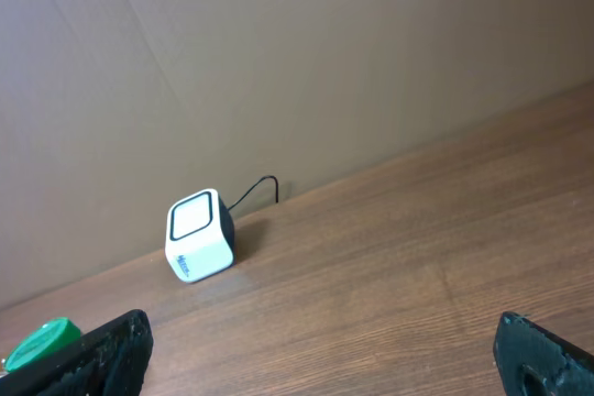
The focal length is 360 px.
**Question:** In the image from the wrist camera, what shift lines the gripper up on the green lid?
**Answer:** left by 283 millimetres, down by 215 millimetres

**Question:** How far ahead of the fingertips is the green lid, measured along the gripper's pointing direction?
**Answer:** 208 millimetres

